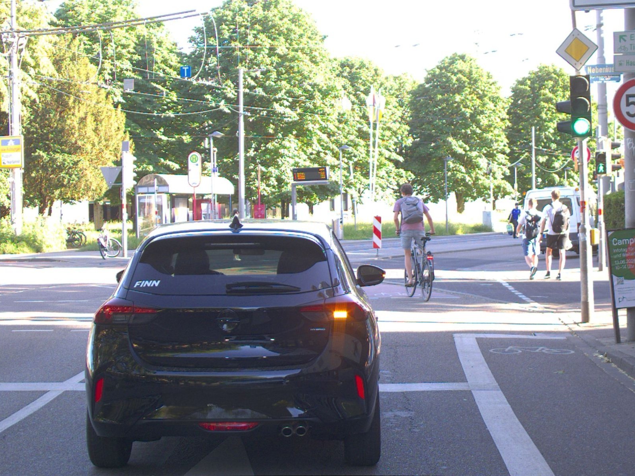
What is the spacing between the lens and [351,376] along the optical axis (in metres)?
7.34

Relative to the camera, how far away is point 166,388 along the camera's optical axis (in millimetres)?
7286

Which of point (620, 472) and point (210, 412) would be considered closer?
point (210, 412)

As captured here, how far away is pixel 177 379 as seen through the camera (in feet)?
23.8

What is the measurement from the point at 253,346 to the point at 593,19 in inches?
459

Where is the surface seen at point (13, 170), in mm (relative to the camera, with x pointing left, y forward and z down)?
(13124, 58772, -2886)

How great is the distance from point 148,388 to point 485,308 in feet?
45.7

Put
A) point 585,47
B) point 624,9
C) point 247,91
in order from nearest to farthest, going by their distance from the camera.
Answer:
point 624,9 < point 585,47 < point 247,91

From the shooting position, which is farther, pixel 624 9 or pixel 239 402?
pixel 624 9

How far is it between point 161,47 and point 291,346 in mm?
67544

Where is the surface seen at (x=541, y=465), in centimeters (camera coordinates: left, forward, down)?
(-133, 804, 134)

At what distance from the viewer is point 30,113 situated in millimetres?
53095

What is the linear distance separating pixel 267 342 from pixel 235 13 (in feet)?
215

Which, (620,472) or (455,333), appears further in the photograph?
(455,333)

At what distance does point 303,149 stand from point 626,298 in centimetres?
5051

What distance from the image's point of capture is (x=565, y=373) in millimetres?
12684

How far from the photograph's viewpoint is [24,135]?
61.3 meters

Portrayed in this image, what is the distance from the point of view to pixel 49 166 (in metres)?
60.5

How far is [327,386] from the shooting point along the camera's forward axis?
7173 mm

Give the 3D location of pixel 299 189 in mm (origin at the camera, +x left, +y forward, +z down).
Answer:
(996, 73154, -2601)

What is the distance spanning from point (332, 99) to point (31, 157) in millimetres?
23313

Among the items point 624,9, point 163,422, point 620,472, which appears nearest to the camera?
point 163,422

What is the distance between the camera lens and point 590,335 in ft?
55.0
